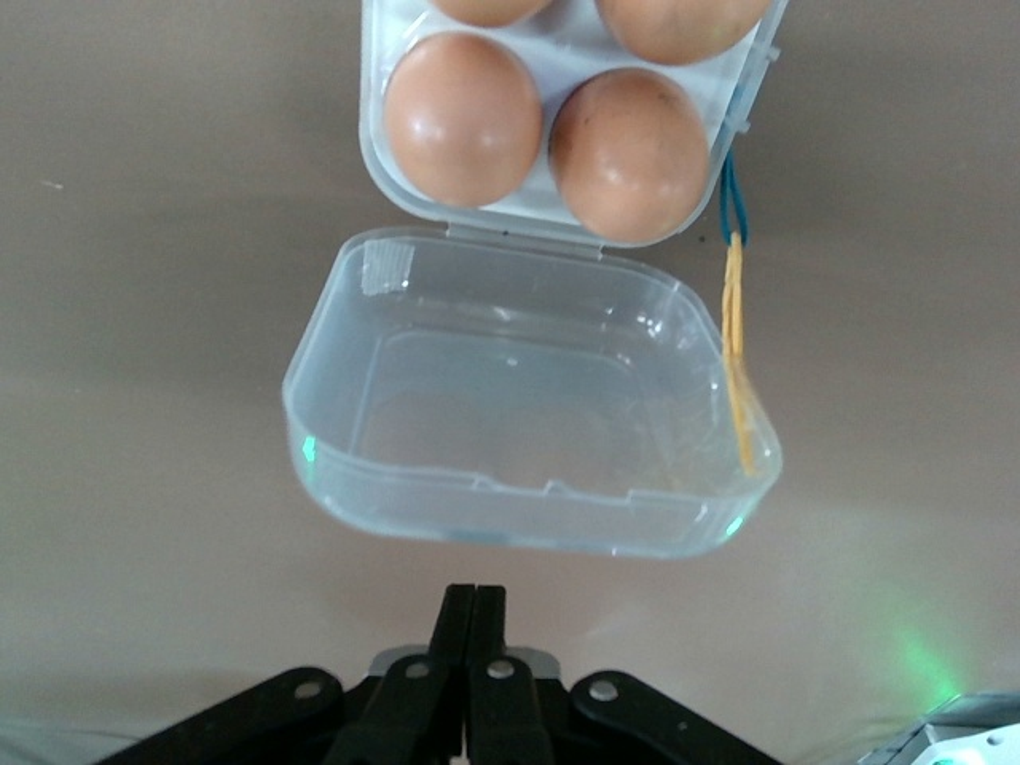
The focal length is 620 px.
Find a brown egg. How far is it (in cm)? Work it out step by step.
Location: (462, 110)
Endpoints: (384, 119), (541, 119)
Span in the image = 541 - 384 = 157 px
True span ≈ 3.9 cm
Depth = focal length × true span / span in the image = 620 × 3.9 / 157 = 15.4 cm
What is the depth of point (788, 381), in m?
0.276
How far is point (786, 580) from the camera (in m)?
0.394
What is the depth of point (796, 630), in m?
0.442
